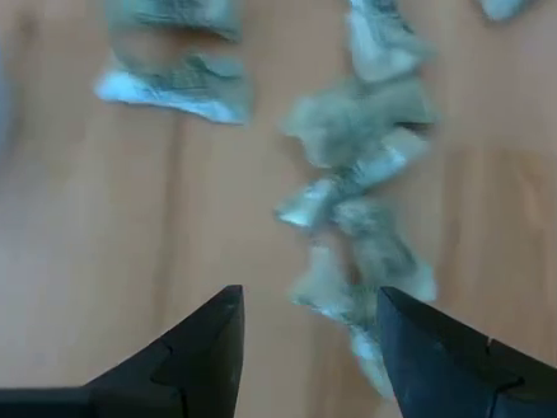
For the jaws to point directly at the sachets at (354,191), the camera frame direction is up.
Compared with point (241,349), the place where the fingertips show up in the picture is higher.
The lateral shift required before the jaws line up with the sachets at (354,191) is 17mm right.
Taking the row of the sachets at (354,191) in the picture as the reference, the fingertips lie below it.
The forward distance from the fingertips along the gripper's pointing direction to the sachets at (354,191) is 43mm.
